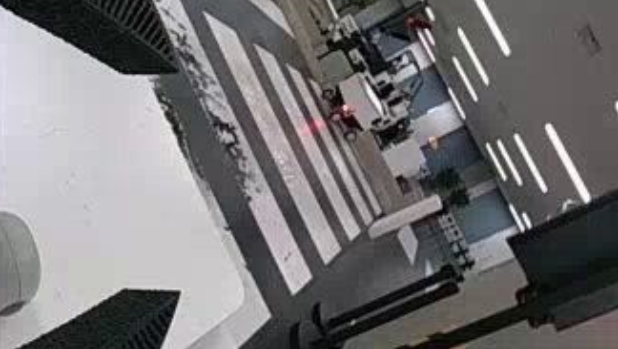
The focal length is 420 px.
**Question:** is the spot at <33, 184> further away than 0.89 m from cam
[A] Yes
[B] No
**Answer:** B

**Question:** distance from camera to the spot at <535, 266>?
[A] 0.29 m
[B] 0.48 m
[C] 0.79 m
[D] 1.30 m
**Answer:** D

**Question:** Which sits further from the lens, the spot at <176, 20> or the spot at <33, 115>?
[A] the spot at <33, 115>
[B] the spot at <176, 20>
**Answer:** B

